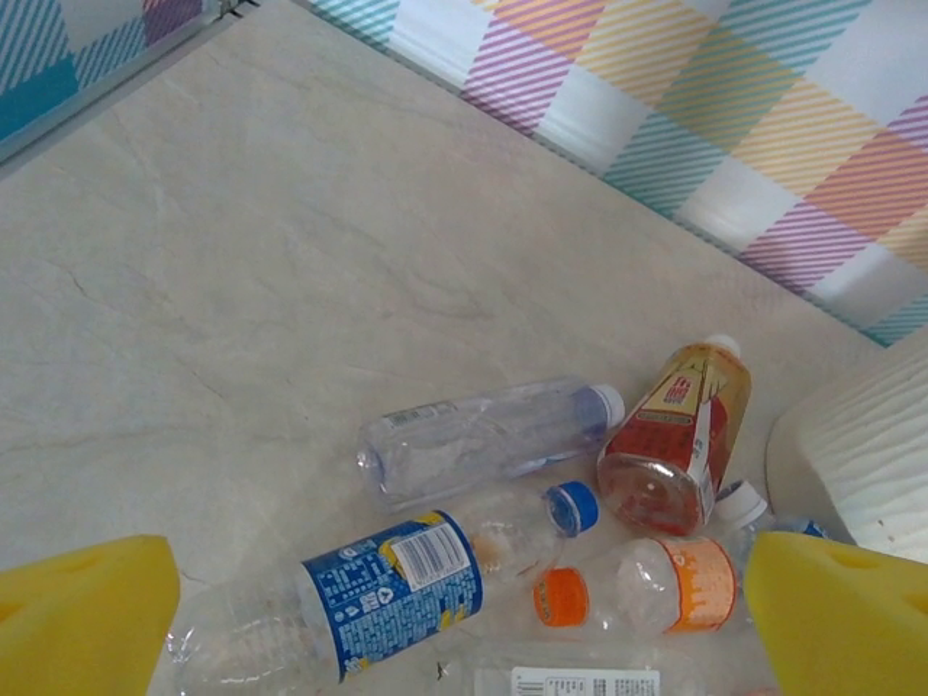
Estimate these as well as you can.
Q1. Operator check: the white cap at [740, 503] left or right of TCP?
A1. The white cap at [740, 503]? right.

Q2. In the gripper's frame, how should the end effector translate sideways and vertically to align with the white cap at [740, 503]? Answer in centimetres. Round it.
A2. It's 19 cm right and 19 cm down.

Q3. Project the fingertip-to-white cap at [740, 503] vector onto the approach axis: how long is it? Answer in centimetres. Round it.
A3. Looks like 23 cm.

